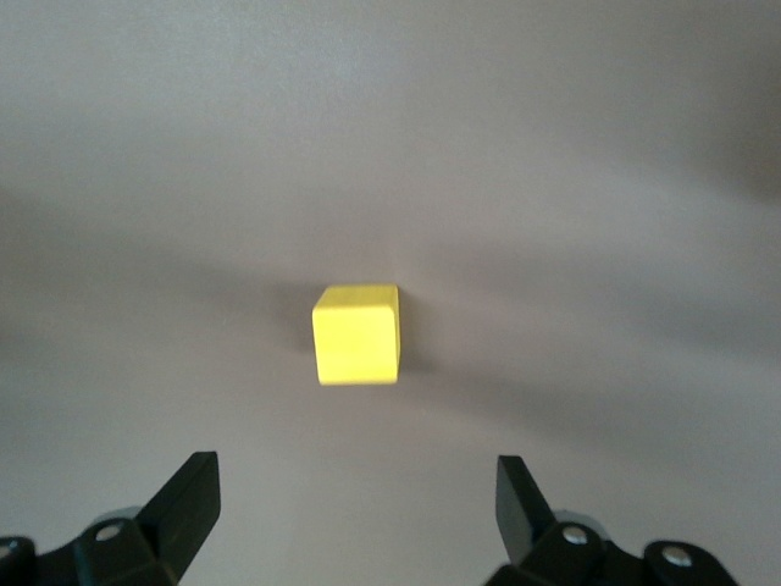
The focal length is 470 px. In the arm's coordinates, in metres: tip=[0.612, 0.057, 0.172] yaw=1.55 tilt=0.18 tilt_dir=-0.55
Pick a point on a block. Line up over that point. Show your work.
Block: pixel (356, 333)
Spot straight below the gripper: (391, 339)
Error right in the picture ≈ -0.020 m
Error up in the picture ≈ 0.004 m
Picture right, in the arm's axes = (cos(yaw), sin(yaw)) = (cos(1.55), sin(1.55)) = (0.021, 1.000)
Picture up, in the arm's axes = (-sin(yaw), cos(yaw)) = (-1.000, 0.021)
Move = error right · picture right + error up · picture up = -0.020 · (0.021, 1.000) + 0.004 · (-1.000, 0.021) = (-0.004, -0.020) m
Goal = tip + move = (0.612, 0.057) + (-0.004, -0.020) = (0.608, 0.037) m
Length of the move = √((-0.004)² + (-0.020)²) = 0.02040 m
Lined up before the move (within 0.02 m)? 0.02040 ≥ 0.02, so no
